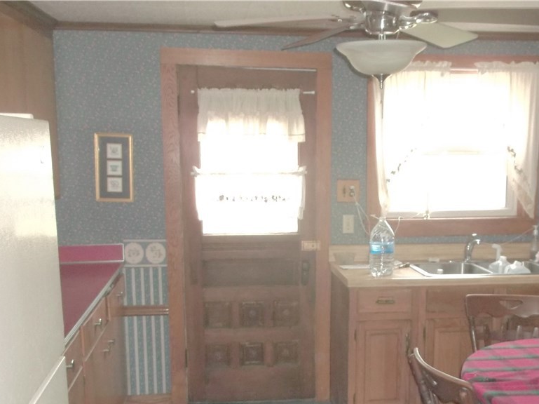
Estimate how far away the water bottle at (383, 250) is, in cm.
383.8
